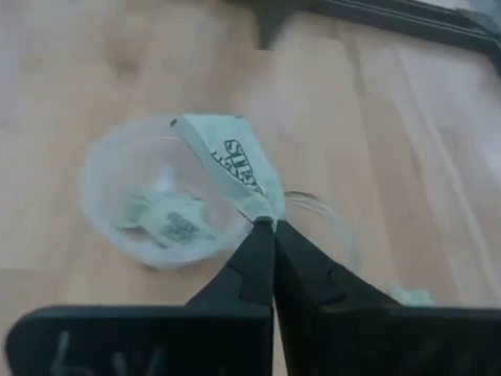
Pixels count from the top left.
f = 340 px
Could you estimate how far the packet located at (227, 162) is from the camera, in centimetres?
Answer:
about 11cm
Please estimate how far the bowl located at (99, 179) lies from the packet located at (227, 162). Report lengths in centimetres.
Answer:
about 12cm
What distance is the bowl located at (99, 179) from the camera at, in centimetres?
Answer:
about 20cm
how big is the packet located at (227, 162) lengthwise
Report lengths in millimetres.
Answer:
about 45mm
